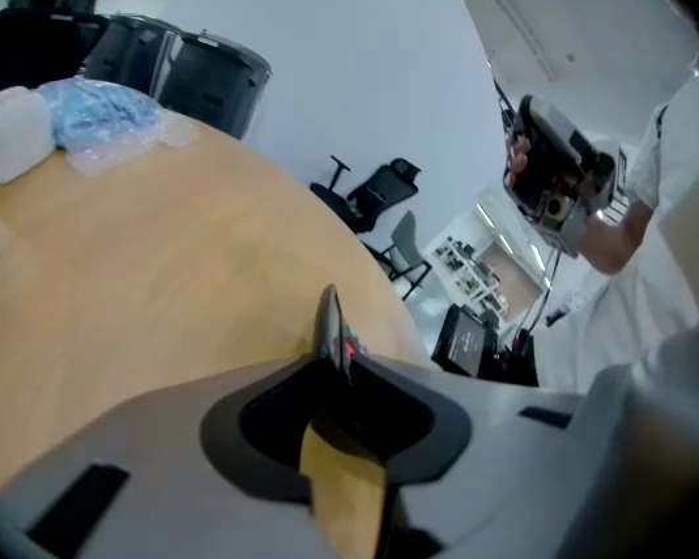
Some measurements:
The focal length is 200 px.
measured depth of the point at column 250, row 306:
6 inches
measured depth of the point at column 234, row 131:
35 inches
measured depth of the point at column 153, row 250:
5 inches
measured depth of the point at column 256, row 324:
6 inches
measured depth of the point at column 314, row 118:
50 inches
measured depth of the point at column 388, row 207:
62 inches
